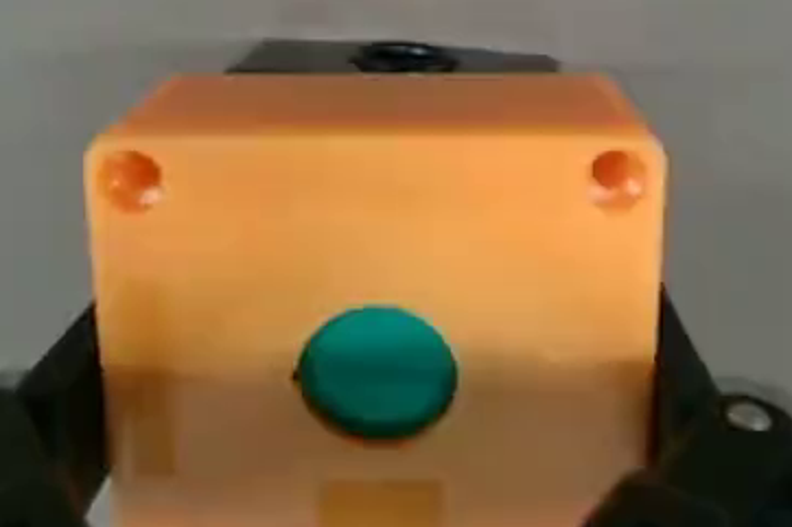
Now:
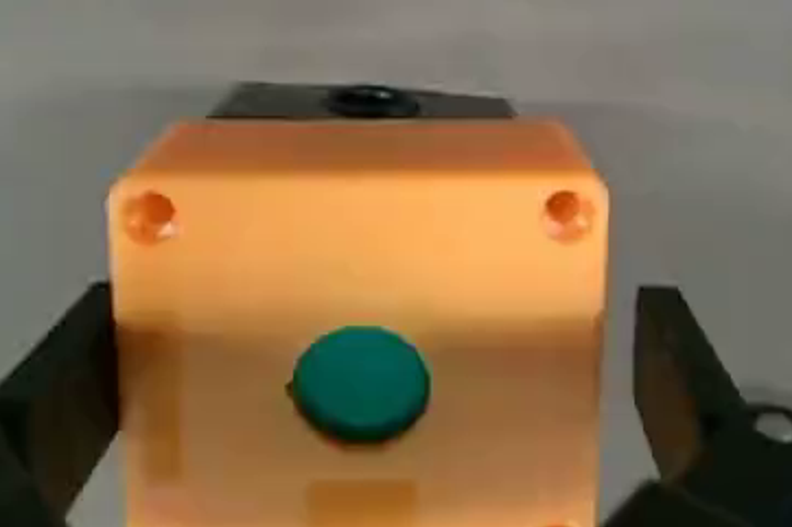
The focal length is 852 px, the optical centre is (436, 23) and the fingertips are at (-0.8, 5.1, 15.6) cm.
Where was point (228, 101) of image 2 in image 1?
[245, 58]
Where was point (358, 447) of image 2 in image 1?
[375, 443]
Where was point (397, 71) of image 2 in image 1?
[431, 27]
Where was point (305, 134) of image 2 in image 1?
[316, 87]
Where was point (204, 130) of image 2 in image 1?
[200, 83]
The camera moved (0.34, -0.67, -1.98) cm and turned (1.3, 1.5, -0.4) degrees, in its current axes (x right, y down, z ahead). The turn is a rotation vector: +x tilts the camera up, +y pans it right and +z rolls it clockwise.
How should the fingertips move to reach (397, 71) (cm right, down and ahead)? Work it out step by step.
Same point in image 1: (431, 27)
Lens distortion: small
Without the rotation = (431, 27) rotated by (-1.3, -1.5, 0.4) degrees = (409, 46)
Parallax in y = 46 - 71 = -25 px
Pixels from centre = 46 - 23 = 23 px
Depth = (focal length · move down - pixels from centre · move ahead) / parallax = (852 · (-0.67) - 23 · (-1.98)) / (-25) = (-570.84 - (-45.54)) / (-25) = -525.3 / (-25) = 21.0 cm
Right of the camera = (x - centre x) · depth / focal length = (397 - 436) · 21.0 / 852 = -1.0 cm
Down from the camera = (y - centre y) · depth / focal length = (71 - 23) · 21.0 / 852 = 1.2 cm
From the fingertips = (right, down, depth) - fingertips = (-1.0, 1.2, 21.0) - (-0.8, 5.1, 15.6) = (-0.2, -3.9, 5.4) cm
Between the fingers? no
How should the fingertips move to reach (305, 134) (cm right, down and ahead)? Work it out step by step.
Same point in image 1: (316, 87)
Lens distortion: small
Without the rotation = (316, 87) rotated by (-1.3, -1.5, 0.4) degrees = (292, 106)
Parallax in y = 106 - 134 = -28 px
Pixels from centre = 106 - 23 = 83 px
Depth = (focal length · move down - pixels from centre · move ahead) / parallax = (852 · (-0.67) - 83 · (-1.98)) / (-28) = (-570.84 - (-164.34)) / (-28) = -406.5 / (-28) = 14.5 cm
Right of the camera = (x - centre x) · depth / focal length = (305 - 436) · 14.5 / 852 = -2.2 cm
Down from the camera = (y - centre y) · depth / focal length = (134 - 23) · 14.5 / 852 = 1.9 cm
From the fingertips = (right, down, depth) - fingertips = (-2.2, 1.9, 14.5) - (-0.8, 5.1, 15.6) = (-1.4, -3.2, -1.1) cm
Between the fingers? no
